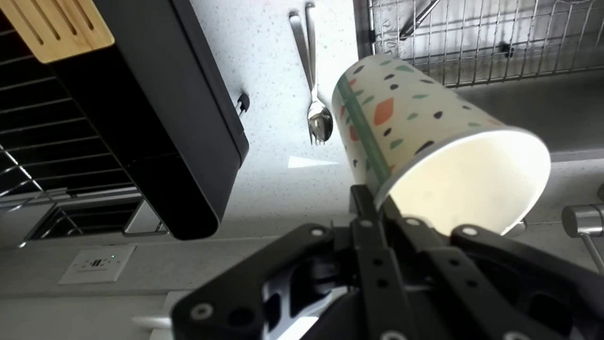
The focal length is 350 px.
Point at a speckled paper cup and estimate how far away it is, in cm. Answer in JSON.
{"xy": [415, 111], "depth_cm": 15.6}
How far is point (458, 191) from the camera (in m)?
0.20
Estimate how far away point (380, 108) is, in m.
0.17
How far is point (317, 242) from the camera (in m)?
0.11
